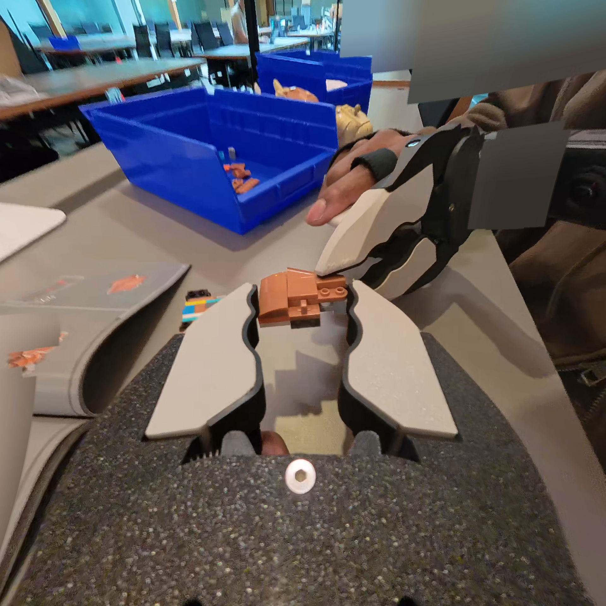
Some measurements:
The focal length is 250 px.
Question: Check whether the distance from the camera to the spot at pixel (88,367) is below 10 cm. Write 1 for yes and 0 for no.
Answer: 0

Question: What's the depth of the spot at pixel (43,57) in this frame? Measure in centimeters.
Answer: Approximately 365.5 cm

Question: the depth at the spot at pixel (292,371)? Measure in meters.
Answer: Approximately 0.196 m

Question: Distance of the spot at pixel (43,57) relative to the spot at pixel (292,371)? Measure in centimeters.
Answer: Approximately 621.4 cm

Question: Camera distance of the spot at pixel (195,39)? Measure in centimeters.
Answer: Approximately 365.1 cm

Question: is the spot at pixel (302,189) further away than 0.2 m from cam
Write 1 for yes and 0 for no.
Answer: 1

